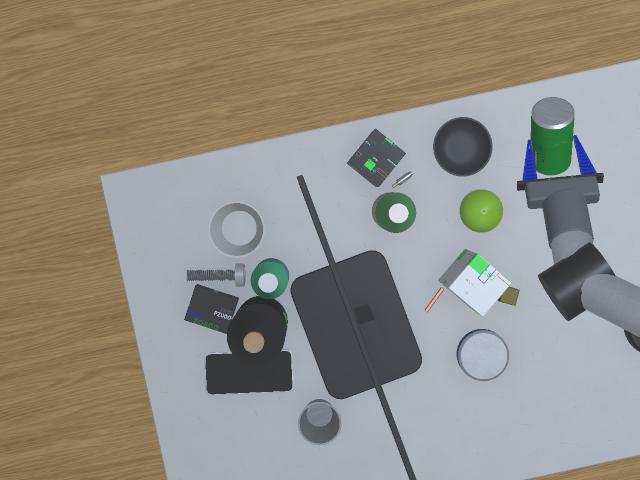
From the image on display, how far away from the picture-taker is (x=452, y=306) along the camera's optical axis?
2243mm

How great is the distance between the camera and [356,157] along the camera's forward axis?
210.9cm

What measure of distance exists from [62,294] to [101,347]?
0.483ft

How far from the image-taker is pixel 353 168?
7.247ft

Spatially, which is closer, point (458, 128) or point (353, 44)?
point (458, 128)

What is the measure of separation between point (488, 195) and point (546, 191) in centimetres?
16.9

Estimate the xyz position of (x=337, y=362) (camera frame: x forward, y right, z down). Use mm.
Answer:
(2236, 29, 206)

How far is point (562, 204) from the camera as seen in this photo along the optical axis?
78.18 inches

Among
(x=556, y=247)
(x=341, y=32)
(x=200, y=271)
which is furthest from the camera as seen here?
(x=341, y=32)

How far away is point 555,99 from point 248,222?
21.50 inches

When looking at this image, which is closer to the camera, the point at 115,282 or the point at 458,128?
the point at 458,128

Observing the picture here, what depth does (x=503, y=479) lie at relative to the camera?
88.78 inches

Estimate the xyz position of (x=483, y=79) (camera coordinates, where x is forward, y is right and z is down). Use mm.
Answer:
(2964, 364, -357)

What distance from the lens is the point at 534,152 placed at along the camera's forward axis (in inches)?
83.09

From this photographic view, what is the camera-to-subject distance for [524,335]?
2246 mm

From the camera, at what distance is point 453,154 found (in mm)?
2230

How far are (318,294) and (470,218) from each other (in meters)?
0.284
